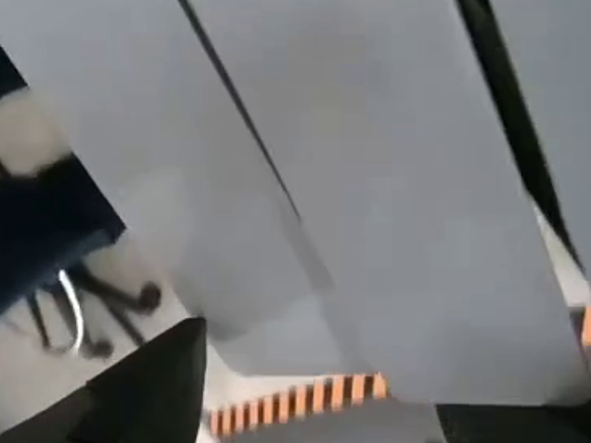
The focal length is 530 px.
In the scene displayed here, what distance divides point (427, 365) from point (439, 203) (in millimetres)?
27

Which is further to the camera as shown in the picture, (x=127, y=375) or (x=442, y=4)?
(x=127, y=375)

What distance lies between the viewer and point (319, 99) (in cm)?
6.4

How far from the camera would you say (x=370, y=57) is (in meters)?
0.059

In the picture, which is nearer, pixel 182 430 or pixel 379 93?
pixel 379 93

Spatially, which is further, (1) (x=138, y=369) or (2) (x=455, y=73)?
(1) (x=138, y=369)

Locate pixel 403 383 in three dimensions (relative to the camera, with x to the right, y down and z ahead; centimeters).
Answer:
(1.7, 2.5, 8.2)

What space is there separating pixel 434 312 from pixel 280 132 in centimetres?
3.2

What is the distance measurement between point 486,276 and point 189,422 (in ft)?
0.183

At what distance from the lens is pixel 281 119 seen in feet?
0.221

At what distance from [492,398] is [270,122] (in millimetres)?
49

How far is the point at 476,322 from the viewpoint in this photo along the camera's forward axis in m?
0.070

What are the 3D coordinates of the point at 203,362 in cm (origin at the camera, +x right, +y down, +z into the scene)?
(-1.7, 2.6, 9.7)

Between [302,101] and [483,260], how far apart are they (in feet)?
0.096

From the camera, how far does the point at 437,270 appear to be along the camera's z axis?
2.71 inches

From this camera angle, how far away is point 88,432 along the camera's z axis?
0.059 m

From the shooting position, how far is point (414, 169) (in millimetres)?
64

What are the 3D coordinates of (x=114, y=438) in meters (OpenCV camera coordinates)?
(-0.021, 0.025, 0.059)

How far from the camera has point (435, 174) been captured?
6.3 cm

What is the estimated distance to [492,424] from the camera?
82 mm
